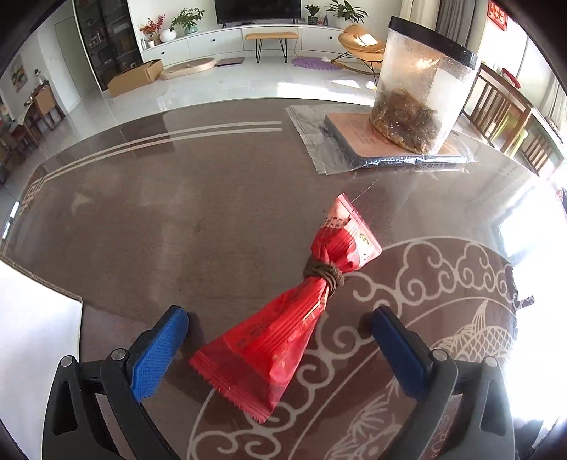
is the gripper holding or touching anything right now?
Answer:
no, nothing
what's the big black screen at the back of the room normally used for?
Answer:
watching shows and films
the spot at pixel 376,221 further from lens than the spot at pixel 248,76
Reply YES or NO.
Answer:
NO
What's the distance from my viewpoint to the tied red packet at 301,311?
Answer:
approx. 90mm
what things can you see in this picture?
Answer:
a table, red wrapper, clear jar, cardboard box, bench, chairs, plants, tv
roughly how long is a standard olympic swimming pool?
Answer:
an olympic swimming pool is 50 metres long.
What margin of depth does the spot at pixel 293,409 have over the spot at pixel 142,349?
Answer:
approx. 26mm
